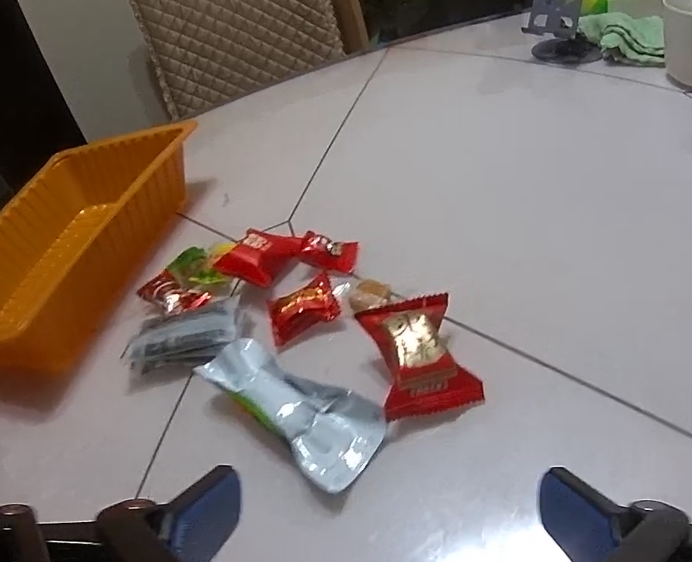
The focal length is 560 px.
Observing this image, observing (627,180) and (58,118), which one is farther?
(58,118)

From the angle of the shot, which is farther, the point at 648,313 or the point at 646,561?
the point at 648,313

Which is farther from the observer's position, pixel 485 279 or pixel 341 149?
pixel 341 149

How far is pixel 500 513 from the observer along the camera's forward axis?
0.231 meters

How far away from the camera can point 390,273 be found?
37.2cm

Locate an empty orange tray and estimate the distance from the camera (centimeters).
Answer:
[12,301], 49.8 centimeters

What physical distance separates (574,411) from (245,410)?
17.0cm

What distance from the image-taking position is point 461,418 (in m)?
0.275

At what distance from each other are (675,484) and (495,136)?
341 mm

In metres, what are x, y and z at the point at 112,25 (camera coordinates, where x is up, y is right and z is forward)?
(0.689, -0.625, 1.303)

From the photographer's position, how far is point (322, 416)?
0.908 ft

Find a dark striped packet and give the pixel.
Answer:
(180, 338)

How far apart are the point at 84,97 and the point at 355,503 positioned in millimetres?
1504

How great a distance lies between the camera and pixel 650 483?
218 mm

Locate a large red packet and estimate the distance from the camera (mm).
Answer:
[421, 353], 274 mm

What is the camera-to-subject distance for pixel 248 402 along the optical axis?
289 mm

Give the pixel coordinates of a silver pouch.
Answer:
(308, 413)

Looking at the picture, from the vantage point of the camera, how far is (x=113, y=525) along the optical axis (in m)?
0.080

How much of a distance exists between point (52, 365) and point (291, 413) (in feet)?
0.742

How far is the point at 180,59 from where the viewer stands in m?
1.187

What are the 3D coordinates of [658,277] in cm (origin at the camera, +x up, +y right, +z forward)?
(0.6, 18.9, 30.6)
